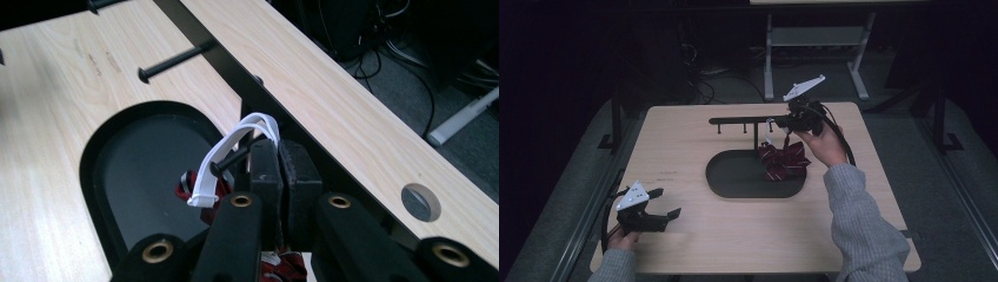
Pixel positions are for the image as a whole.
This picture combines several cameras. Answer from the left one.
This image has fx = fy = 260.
Depth order question: does point x=289, y=207 come after point x=84, y=221 going away from the camera? Reply YES or NO.
NO.
Checking: how far is point x=218, y=115 from my camera right now? Use a full sentence.
Along the camera's viewing axis, point x=218, y=115 is 35.2 cm out.
Hey, which is nearer the camera, point x=94, y=259 or point x=460, y=87? Use a full sentence.
Comparing how far point x=94, y=259 and point x=460, y=87 are from the camera, the nearer is point x=94, y=259.
Depth ordering question: point x=471, y=72 in front of point x=463, y=212 relative to the camera? Reply YES or NO.
NO.
Measure how far point x=84, y=221 and point x=460, y=87 are from each other. Use a full sentence.
distance from point x=84, y=221 to point x=460, y=87 is roughly 179.9 cm
